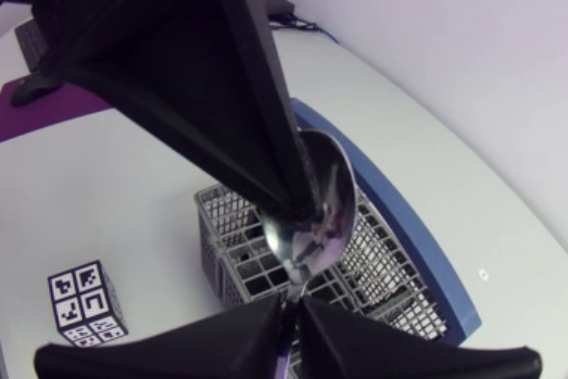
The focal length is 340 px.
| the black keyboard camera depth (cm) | 63.5 |
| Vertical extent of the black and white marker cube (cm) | 6.1 |
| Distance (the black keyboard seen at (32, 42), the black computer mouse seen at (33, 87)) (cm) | 34.0 |
